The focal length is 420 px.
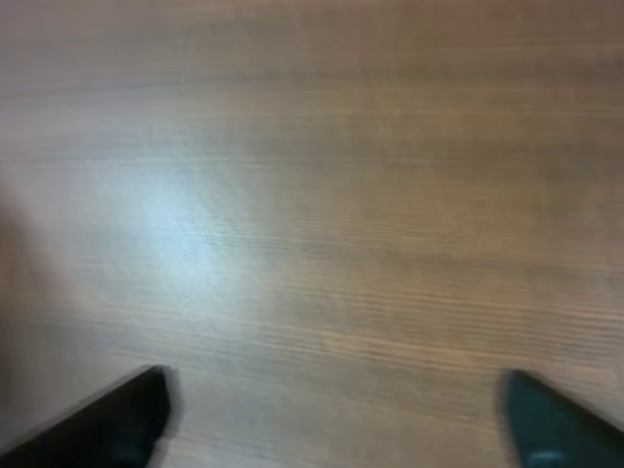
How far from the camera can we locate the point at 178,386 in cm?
24.2

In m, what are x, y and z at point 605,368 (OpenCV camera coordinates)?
(0.133, 0.061, 0.181)

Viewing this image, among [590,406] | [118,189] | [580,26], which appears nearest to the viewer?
[590,406]

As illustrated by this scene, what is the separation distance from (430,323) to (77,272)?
219mm

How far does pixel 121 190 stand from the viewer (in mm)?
276

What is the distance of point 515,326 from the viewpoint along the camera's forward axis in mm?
195

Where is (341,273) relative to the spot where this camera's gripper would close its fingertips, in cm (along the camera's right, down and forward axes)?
(1.0, -1.3, 13.0)

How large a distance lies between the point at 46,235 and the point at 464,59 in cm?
28.3

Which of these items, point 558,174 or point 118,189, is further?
point 118,189

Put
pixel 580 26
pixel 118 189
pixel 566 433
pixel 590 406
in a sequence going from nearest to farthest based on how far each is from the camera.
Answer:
pixel 566 433 < pixel 590 406 < pixel 580 26 < pixel 118 189

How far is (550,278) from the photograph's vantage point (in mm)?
194

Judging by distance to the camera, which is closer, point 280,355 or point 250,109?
point 280,355

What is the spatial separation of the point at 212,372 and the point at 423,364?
0.377ft

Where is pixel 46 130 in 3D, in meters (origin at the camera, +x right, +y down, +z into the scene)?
(-0.185, -0.072, 0.304)

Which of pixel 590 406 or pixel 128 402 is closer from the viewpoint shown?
pixel 128 402

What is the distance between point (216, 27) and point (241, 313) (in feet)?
0.60

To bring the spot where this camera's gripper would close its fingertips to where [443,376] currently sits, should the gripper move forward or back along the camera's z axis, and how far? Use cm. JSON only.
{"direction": "forward", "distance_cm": 10.6}

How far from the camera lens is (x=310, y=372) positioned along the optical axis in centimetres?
22.1

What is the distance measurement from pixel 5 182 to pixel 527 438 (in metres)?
0.35

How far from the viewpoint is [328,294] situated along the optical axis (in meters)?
0.23

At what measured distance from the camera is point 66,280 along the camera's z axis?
0.908 ft

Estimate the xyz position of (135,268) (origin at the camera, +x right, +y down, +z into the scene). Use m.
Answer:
(-0.107, 0.021, 0.263)

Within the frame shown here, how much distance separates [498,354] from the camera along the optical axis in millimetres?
196

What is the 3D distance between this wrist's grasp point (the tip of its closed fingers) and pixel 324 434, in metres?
0.14

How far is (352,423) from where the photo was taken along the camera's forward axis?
0.21 m

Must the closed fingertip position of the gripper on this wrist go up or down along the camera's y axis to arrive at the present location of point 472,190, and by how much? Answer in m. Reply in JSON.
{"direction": "up", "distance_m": 0.057}

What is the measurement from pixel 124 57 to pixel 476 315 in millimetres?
279
